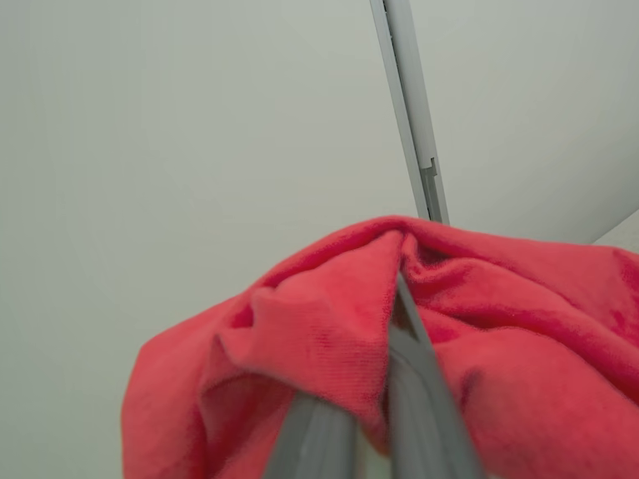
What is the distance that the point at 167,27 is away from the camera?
1.687 feet

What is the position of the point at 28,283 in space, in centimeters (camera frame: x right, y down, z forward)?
(-31.7, 4.9, 48.8)

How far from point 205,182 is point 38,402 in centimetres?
32.3

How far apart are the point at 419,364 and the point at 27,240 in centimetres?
53.3

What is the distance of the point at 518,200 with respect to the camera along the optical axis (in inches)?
34.16

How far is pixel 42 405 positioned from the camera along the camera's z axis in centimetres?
50.9

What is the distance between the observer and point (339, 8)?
1.994ft

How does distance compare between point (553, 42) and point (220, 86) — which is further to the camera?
point (553, 42)

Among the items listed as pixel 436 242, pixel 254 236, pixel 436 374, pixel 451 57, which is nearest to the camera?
pixel 436 374

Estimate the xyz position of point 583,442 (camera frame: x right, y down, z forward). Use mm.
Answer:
(40, 31, 56)

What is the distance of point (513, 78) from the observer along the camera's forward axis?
80.0cm

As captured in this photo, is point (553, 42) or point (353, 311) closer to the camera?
point (353, 311)

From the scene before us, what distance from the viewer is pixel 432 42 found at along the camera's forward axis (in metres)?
0.694

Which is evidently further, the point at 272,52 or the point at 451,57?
the point at 451,57

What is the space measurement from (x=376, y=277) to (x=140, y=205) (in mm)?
501

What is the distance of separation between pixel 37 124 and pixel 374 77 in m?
0.449

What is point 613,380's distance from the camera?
0.232ft

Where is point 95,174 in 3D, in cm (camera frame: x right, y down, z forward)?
(-25.2, -7.4, 50.3)

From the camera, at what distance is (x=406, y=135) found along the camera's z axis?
0.698 m

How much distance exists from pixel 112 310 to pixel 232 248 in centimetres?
16.1

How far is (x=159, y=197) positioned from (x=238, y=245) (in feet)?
0.384

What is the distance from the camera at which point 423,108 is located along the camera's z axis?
708mm

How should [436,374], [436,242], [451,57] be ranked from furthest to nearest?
[451,57]
[436,242]
[436,374]
